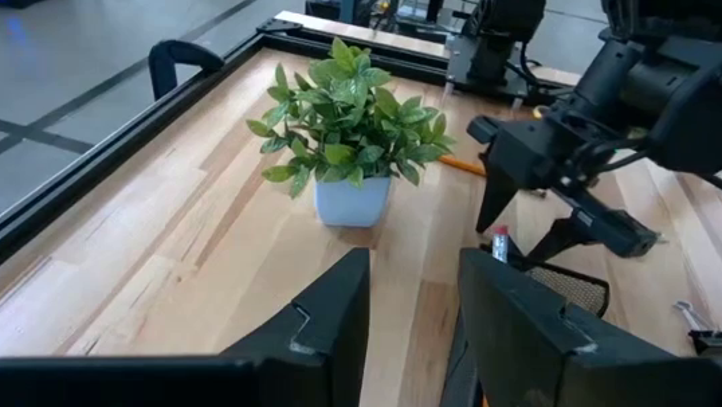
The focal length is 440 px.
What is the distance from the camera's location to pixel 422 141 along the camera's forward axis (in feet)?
1.20

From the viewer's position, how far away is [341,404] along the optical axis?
6.7cm

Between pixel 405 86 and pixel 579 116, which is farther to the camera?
pixel 405 86

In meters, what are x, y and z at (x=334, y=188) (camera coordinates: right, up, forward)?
(-0.021, 0.012, 0.366)

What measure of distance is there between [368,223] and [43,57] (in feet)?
8.68

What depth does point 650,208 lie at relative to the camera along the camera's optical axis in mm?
490

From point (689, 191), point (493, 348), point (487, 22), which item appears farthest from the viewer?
point (487, 22)

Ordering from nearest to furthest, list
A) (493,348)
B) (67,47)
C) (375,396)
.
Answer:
(493,348), (375,396), (67,47)

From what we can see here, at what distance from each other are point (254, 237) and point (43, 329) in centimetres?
15.9

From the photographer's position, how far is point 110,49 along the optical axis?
2.47 meters

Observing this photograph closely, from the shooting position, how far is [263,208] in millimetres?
419

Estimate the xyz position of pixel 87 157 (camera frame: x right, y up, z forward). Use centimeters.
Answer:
(-26.2, 4.4, 42.8)

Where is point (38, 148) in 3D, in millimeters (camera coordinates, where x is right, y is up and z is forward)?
(-1269, 217, 1756)

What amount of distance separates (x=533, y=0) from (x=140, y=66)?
7.634 ft

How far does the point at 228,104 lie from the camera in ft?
1.83

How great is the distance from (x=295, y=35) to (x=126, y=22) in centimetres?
260.8

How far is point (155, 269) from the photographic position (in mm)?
353

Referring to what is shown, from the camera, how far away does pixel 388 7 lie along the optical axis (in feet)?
8.84

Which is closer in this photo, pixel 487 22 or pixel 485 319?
pixel 485 319

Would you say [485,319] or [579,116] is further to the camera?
[579,116]

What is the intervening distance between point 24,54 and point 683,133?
2924 millimetres

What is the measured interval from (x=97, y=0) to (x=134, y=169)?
3270mm

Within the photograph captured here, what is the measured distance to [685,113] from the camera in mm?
247
